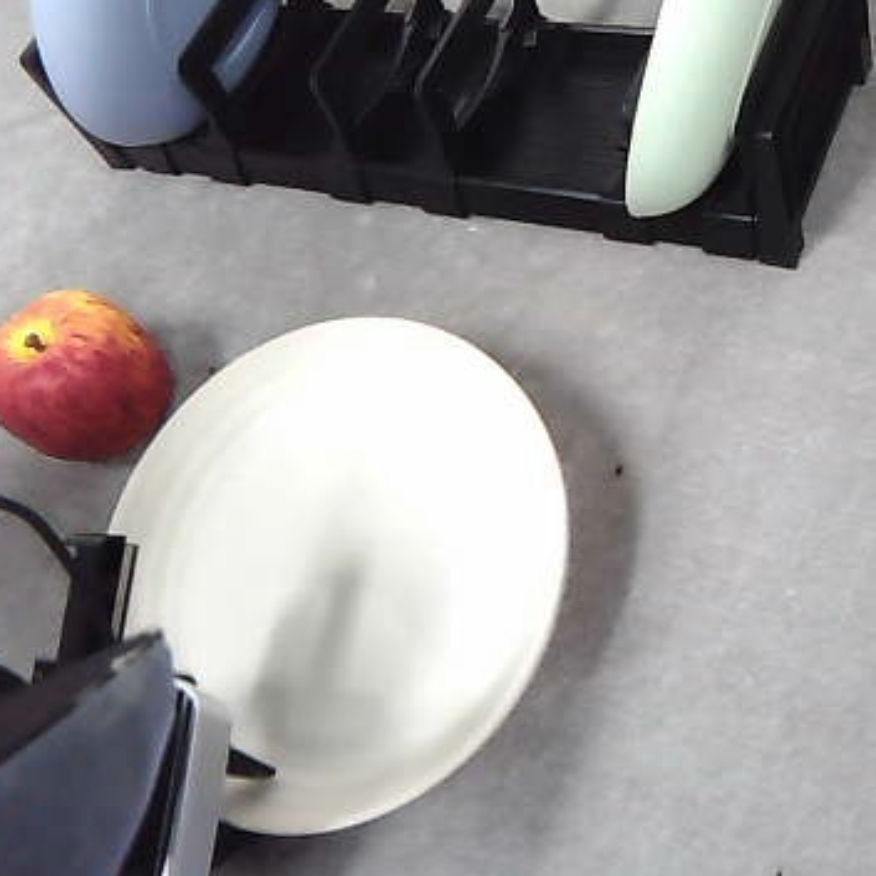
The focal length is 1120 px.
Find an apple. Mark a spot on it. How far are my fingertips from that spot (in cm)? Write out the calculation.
Where the fingertips would meet: pixel (582, 661), depth ≈ 13.4 cm
Apple: pixel (75, 375), depth ≈ 47.7 cm
Forward = object depth - fingertip depth = 47.7 - 13.4 = 34.3 cm
Right of the fingertips ≈ -21.5 cm
Down from the fingertips ≈ -5.5 cm
Total distance = sqrt(forward^2 + right^2 + down^2) = sqrt(34.3^2 + (-21.5)^2 + (-5.5)^2) = 40.9 cm
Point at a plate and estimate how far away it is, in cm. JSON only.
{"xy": [346, 517], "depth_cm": 47.3}
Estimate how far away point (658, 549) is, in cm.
42.8
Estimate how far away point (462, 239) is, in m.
0.532
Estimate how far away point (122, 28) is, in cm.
48.3
